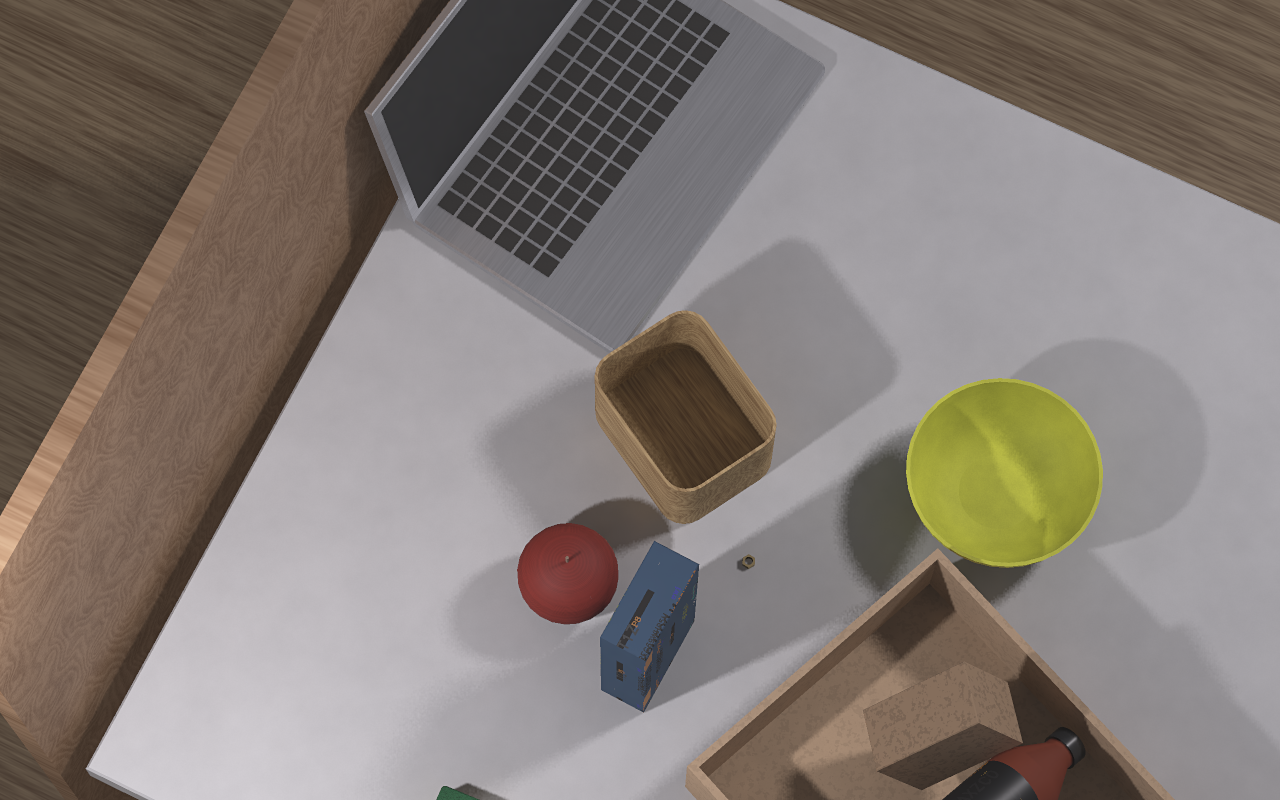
1. Report the depth value at the bin at pixel (684, 416).
2.80 meters
2. Give me the range from the camera to the box at pixel (942, 726).
2.60 meters
3. Can you tell how far the spot at pixel (936, 391) is from the camera?
2.81 meters
4. What's the range from the camera to the bowl at pixel (1004, 472)?
2.78 meters
5. How far is it from the bin at pixel (684, 416) over to the spot at pixel (27, 222)?
1.04 meters
